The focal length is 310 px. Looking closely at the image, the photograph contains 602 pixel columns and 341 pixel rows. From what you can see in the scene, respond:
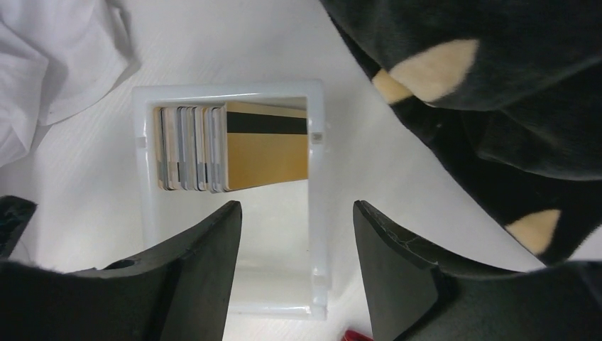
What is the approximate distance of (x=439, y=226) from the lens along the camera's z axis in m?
0.260

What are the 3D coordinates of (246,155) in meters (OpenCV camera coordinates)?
(-0.034, -0.010, 0.198)

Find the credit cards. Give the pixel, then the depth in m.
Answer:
[213,148], 0.192 m

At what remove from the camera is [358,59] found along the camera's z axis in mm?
244

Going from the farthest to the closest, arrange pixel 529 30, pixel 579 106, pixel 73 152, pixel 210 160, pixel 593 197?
pixel 73 152 → pixel 593 197 → pixel 210 160 → pixel 579 106 → pixel 529 30

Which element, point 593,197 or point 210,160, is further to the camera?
point 593,197

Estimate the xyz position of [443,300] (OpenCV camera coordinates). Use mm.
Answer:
(27, 24, 57)

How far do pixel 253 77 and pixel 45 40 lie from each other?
0.182m

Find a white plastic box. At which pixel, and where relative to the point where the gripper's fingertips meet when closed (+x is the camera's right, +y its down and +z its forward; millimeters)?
[316,177], offset (12, -13, 38)

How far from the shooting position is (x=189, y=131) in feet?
0.636

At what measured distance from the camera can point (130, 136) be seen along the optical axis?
27.4 centimetres

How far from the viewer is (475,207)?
10.06 inches

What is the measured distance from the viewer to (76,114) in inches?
10.87

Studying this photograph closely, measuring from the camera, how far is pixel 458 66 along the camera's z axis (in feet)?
0.483

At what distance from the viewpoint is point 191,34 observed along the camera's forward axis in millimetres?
260

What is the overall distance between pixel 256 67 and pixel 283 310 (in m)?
0.196

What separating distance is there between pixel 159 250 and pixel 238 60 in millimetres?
208

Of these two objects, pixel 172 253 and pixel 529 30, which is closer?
pixel 172 253

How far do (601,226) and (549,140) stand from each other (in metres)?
0.149
